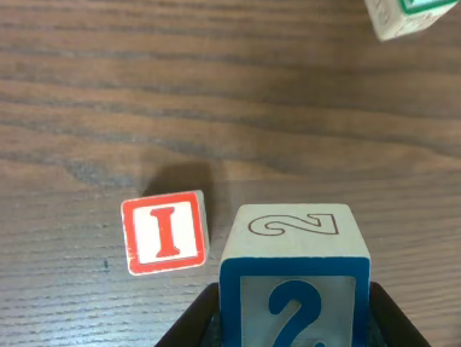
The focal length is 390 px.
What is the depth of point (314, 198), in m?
0.196
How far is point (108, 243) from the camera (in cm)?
18.1
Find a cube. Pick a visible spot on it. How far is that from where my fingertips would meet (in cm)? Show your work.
Where the fingertips would meet: pixel (285, 304), depth ≈ 9.5 cm
Cube: pixel (296, 256), depth ≈ 7.7 cm
Forward = object depth − fingertip depth = 7.7 − 9.5 = -1.8 cm
Right of the fingertips ≈ 0.2 cm
Down from the fingertips ≈ -1.6 cm
Distance = √(forward² + right² + down²) = √((-1.8)² + 0.2² + (-1.6)²) = 2.4 cm
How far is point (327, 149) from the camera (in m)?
0.198
